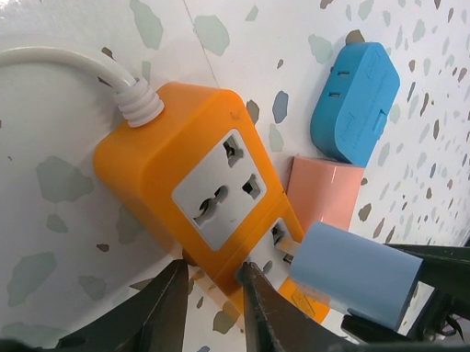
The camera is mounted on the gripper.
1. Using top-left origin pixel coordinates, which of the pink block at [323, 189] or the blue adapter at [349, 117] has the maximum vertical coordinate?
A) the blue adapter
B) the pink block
B) the pink block
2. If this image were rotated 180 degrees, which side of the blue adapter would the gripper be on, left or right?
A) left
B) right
B) right
